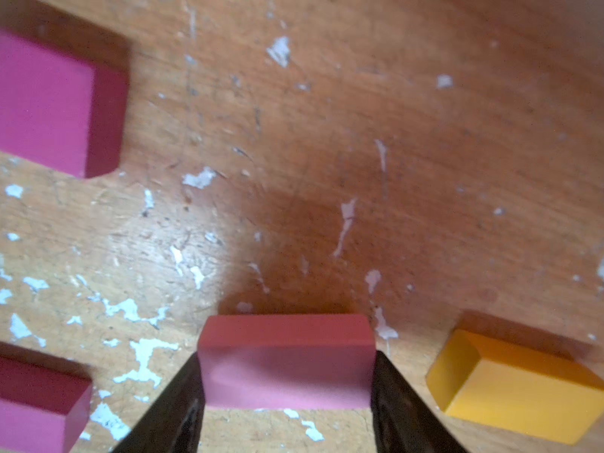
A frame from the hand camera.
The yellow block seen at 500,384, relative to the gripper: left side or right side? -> The yellow block seen at 500,384? right.
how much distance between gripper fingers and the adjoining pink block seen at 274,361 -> Looks like 0.5 inches.
